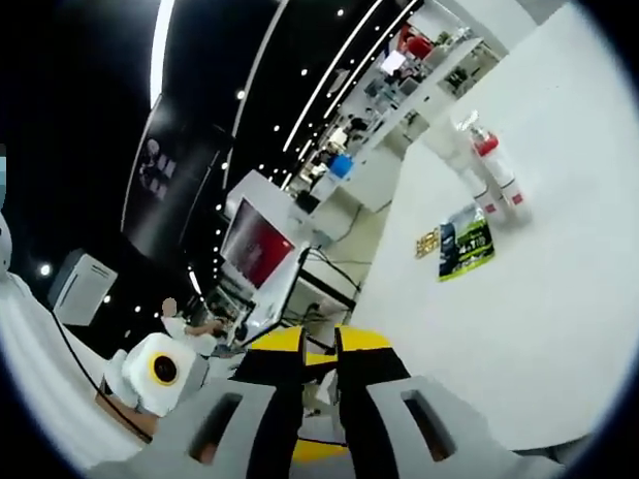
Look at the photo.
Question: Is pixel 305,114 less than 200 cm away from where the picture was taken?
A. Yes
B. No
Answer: B

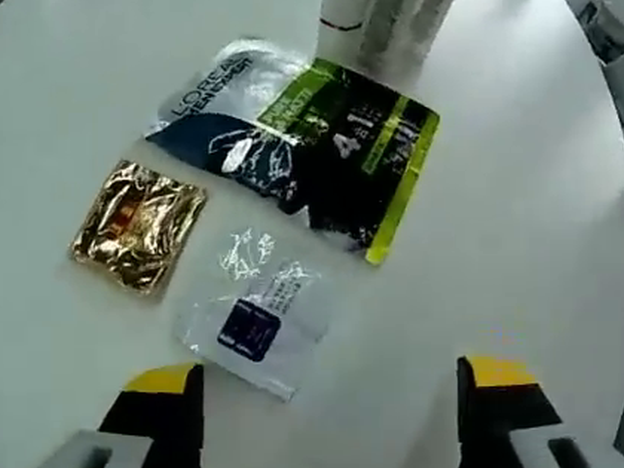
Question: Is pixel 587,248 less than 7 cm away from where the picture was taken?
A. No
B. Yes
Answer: A

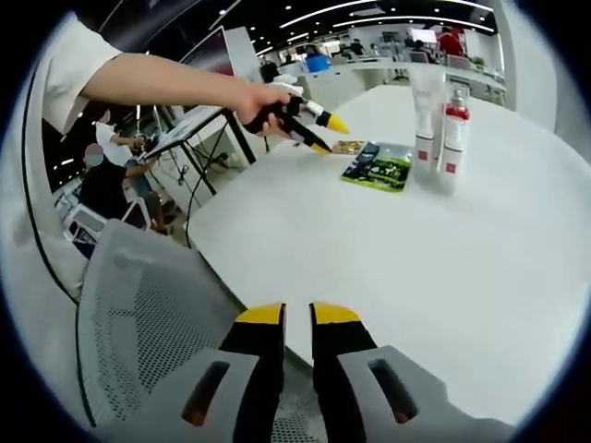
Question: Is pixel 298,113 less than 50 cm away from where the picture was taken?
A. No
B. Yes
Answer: B

